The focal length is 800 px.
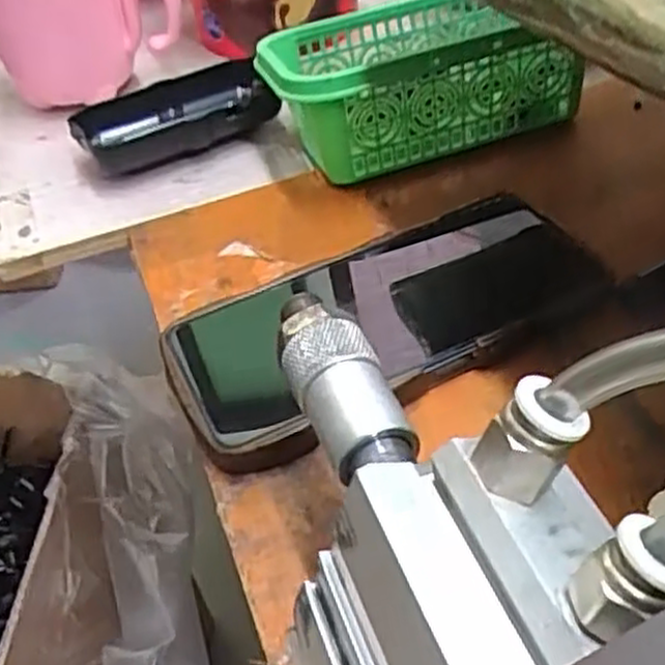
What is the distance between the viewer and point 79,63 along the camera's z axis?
477 mm

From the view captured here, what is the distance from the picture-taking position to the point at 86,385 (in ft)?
2.234

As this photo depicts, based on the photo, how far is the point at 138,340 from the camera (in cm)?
158.8

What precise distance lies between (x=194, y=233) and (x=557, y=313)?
17.8 cm

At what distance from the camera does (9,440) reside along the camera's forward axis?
0.783 m

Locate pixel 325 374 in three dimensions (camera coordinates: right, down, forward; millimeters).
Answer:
(-2, 11, 200)

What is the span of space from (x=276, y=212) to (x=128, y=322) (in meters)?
1.243

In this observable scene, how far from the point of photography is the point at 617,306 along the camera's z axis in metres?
0.300

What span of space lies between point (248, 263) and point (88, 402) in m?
0.356

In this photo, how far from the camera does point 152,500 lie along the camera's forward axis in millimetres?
612

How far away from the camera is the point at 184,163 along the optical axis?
0.436 m

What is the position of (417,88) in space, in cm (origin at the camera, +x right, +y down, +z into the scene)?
(3.9, -11.0, 36.4)

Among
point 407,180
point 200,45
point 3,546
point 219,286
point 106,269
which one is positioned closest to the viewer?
point 219,286

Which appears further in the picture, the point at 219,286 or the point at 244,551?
the point at 219,286

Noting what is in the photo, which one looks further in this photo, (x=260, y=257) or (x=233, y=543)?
(x=260, y=257)

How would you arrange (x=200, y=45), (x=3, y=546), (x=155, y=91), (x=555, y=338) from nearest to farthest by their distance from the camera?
1. (x=555, y=338)
2. (x=155, y=91)
3. (x=200, y=45)
4. (x=3, y=546)

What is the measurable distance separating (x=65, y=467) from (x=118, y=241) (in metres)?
0.303

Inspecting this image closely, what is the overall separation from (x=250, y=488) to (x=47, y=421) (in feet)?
1.778

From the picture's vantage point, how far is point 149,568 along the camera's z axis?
1.832 ft

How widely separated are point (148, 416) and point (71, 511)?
0.337 ft

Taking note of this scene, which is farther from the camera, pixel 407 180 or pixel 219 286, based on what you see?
pixel 407 180

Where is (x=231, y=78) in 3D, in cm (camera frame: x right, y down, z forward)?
(-5.7, -14.3, 46.0)

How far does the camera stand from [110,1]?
45.1cm
